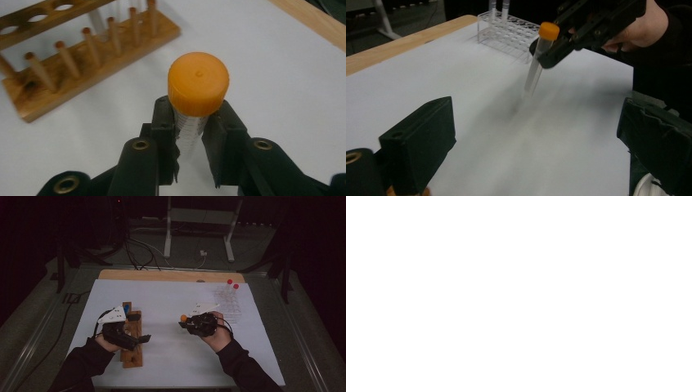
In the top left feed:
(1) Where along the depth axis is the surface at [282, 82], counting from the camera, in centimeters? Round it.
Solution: 28 cm
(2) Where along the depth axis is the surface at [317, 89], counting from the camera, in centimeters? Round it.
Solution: 28 cm
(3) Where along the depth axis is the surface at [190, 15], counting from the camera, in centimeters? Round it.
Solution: 35 cm
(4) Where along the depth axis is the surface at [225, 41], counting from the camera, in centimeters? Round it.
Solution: 32 cm
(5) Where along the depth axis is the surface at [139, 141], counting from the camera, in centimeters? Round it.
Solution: 7 cm
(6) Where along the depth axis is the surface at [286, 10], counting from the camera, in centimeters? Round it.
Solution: 40 cm
